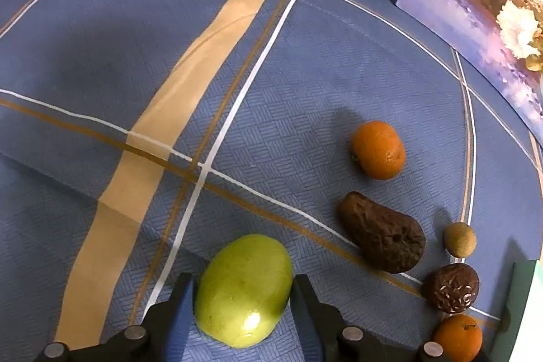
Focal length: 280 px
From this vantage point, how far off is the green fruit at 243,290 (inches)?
3.9

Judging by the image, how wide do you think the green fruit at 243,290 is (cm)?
3.6

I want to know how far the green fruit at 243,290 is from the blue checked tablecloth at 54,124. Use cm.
14.2

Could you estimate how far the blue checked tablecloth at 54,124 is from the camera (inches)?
5.3

